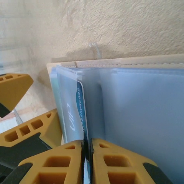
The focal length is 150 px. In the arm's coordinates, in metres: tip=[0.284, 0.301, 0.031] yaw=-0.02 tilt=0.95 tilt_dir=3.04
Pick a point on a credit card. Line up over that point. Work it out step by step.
Credit card: at (80, 109)
Spot straight below the gripper: (89, 144)
Offset right in the image ≈ -0.009 m
Offset up in the image ≈ 0.022 m
Image right, in the arm's axes = (cos(yaw), sin(yaw)) = (cos(-0.02), sin(-0.02)) = (1.000, -0.020)
Image up, in the arm's axes = (-sin(yaw), cos(yaw)) = (0.020, 1.000)
Move = offset right · image right + offset up · image up = -0.009 · (1.000, -0.020) + 0.022 · (0.020, 1.000) = (-0.009, 0.022) m
New position = tip + move = (0.284, 0.301) + (-0.009, 0.022) = (0.275, 0.323) m
Length of the move = √((-0.009)² + 0.022²) = 0.024 m
Lined up before the move (within 0.02 m)? 0.024 ≥ 0.02, so no
